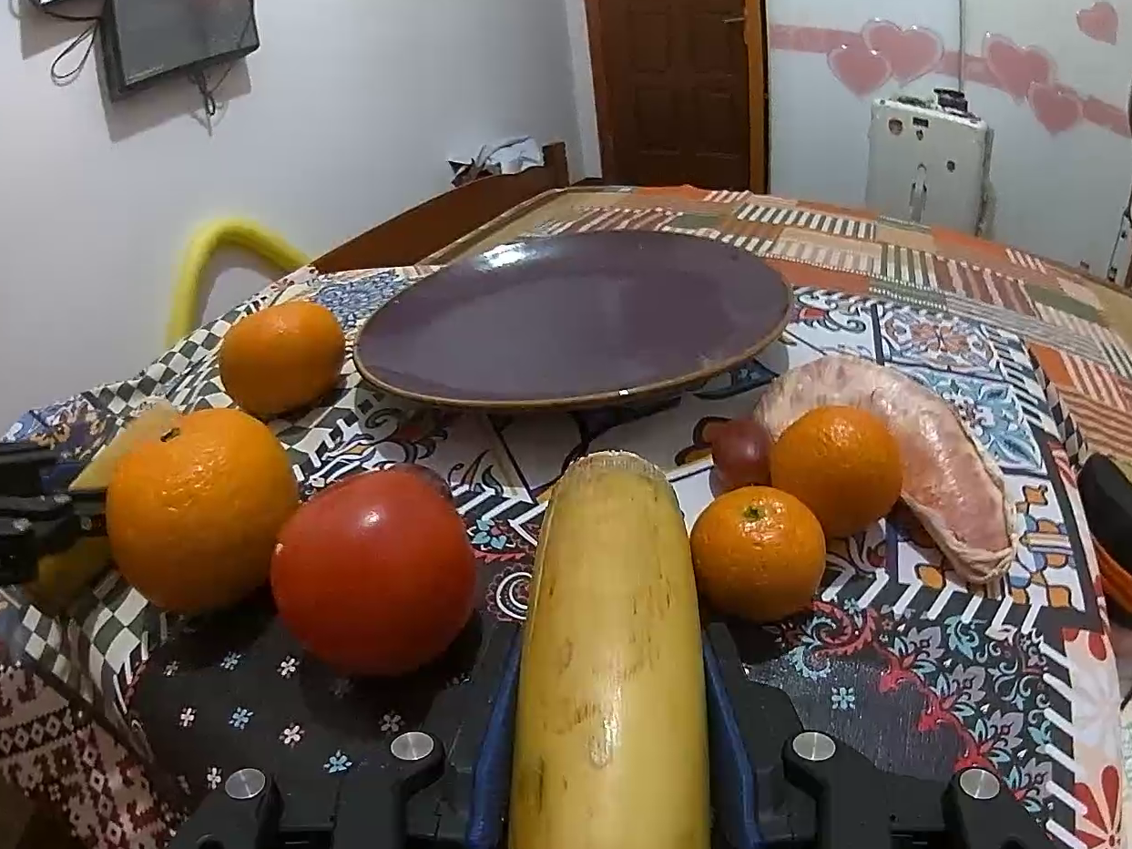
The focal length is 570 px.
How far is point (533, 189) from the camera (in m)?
1.213
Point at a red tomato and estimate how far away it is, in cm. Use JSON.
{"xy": [372, 576], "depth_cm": 10.3}
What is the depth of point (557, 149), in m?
1.244
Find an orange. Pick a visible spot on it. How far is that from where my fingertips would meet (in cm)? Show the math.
Where the fingertips would meet: at (610, 660), depth: about 12.9 cm
Orange: at (756, 543), depth: about 12.3 cm
Forward = object depth - fingertip depth = 12.3 - 12.9 = -0.6 cm
Right of the fingertips: about 3.2 cm
Down from the fingertips: about -2.8 cm
Total distance = sqrt(forward^2 + right^2 + down^2) = sqrt((-0.6)^2 + 3.2^2 + (-2.8)^2) = 4.3 cm
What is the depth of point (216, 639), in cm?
13.8
